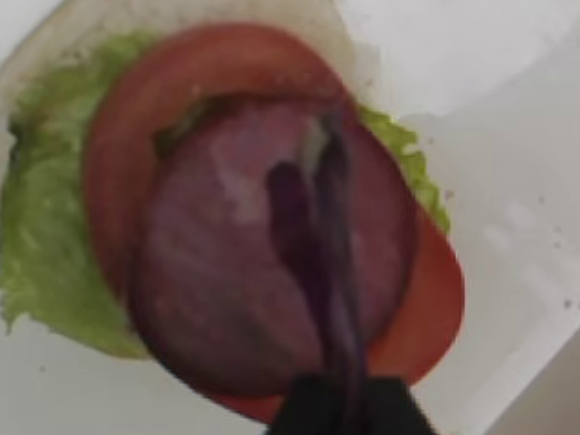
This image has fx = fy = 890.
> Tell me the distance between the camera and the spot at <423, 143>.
20.7 centimetres.
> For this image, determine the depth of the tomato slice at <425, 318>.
18.7 centimetres.
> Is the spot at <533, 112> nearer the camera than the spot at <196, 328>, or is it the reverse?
The spot at <196, 328>.
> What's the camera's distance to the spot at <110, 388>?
21.7 centimetres.
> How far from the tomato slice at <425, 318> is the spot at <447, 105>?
5.1 centimetres.
